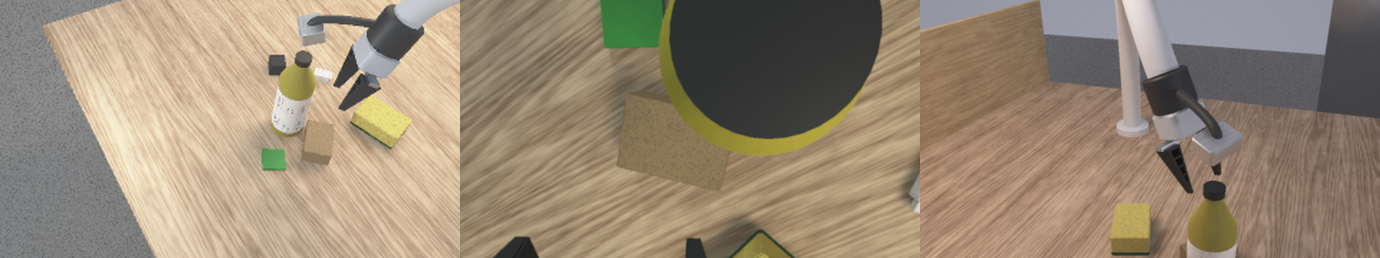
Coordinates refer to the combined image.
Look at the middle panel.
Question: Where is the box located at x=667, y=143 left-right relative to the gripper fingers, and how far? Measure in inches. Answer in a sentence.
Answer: I need to move sideways to line up with the box located at x=667, y=143, and the move is 0.3 inches right.

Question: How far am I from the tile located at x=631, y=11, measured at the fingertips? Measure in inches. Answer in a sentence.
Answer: The tile located at x=631, y=11 sits 7.2 inches from the gripper's fingertips.

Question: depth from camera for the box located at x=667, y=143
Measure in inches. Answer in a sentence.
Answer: In camera coordinates, the box located at x=667, y=143 has a depth of 9.0 inches.

